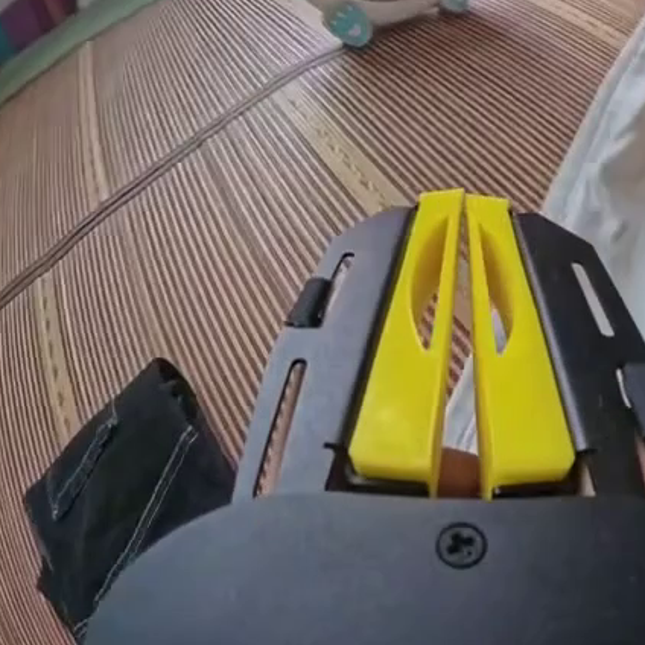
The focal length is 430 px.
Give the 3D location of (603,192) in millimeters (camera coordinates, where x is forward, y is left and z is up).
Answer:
(350, -278, 125)

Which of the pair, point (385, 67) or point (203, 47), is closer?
point (385, 67)

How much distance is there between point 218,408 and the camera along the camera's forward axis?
453 millimetres

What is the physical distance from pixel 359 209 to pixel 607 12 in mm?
552

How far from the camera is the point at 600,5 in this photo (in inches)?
18.58

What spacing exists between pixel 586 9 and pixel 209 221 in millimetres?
684

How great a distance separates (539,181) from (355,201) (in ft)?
0.70

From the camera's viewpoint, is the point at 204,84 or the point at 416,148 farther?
the point at 204,84

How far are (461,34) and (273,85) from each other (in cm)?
31.3

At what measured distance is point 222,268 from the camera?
51.0 cm

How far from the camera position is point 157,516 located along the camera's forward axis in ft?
1.22

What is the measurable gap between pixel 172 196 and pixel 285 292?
260mm

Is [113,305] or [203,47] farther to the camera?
[203,47]

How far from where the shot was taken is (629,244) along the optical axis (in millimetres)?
336

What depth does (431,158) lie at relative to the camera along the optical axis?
0.47 metres

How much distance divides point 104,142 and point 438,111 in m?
0.61

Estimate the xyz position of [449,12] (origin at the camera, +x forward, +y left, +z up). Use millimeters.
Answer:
(570, -183, 516)

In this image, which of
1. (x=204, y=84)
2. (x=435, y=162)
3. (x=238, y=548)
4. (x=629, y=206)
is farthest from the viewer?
(x=204, y=84)

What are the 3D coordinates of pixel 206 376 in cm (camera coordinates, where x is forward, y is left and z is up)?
(47.0, 12.6, -5.9)

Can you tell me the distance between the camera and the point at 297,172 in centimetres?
52.0

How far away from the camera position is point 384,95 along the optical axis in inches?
20.93

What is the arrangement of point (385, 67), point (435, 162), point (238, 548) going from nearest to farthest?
point (238, 548)
point (435, 162)
point (385, 67)

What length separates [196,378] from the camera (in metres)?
0.47
